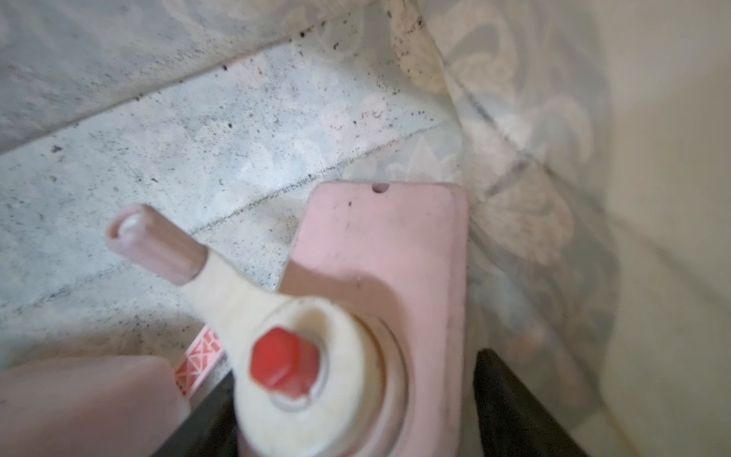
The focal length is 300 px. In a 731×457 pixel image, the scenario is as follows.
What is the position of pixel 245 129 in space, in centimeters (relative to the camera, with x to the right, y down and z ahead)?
(-6.2, -4.8, 15.3)

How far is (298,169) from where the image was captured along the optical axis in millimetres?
154

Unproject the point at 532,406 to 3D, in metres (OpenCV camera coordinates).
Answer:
(0.037, 0.036, 0.070)

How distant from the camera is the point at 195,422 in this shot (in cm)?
7.0

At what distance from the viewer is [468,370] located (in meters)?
0.127

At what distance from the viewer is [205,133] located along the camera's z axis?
152 mm

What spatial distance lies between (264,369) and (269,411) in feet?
0.038

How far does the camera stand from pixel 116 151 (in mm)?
152

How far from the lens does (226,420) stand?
0.078 m

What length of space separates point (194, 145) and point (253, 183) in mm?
35

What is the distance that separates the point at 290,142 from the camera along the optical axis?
6.07 inches

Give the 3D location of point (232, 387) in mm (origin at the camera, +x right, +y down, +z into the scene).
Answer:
(-34, 37, 79)

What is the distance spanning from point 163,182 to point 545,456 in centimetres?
17.5

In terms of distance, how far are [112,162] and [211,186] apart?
51mm

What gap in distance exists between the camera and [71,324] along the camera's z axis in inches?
5.93

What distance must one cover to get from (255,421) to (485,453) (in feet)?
0.206

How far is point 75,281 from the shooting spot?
0.152m
